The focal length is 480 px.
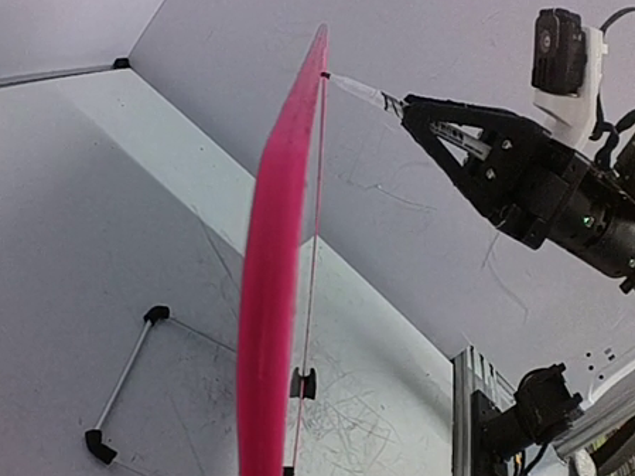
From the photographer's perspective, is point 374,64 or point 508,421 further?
point 374,64

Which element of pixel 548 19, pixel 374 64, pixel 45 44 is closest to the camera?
pixel 548 19

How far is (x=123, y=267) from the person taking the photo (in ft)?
1.332

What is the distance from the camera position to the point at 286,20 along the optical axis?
0.656 m

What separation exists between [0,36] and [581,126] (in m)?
0.566

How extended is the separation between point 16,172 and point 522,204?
417 millimetres

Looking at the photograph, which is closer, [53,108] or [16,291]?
[16,291]

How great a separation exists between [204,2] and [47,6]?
0.877 ft

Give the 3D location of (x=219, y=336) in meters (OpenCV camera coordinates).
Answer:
(-0.089, 0.091, 0.431)

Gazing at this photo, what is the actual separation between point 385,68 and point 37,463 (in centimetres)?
62.1

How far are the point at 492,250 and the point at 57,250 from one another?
59.5 cm

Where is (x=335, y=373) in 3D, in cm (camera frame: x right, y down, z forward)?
(2.2, 14.8, 51.6)

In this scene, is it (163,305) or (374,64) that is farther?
(374,64)

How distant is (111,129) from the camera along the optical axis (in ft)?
1.761

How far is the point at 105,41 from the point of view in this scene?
63.2cm

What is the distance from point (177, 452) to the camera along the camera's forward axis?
1.033 ft

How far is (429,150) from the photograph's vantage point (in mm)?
289

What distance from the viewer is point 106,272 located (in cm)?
38.7

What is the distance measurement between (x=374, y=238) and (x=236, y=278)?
11.32 inches

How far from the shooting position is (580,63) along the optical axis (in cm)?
25.8

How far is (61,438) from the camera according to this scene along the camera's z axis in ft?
0.847

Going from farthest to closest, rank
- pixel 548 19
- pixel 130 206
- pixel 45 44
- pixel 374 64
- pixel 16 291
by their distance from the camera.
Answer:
pixel 374 64 → pixel 45 44 → pixel 130 206 → pixel 16 291 → pixel 548 19

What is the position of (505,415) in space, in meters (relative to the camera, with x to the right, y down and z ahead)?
(0.259, 0.235, 0.590)
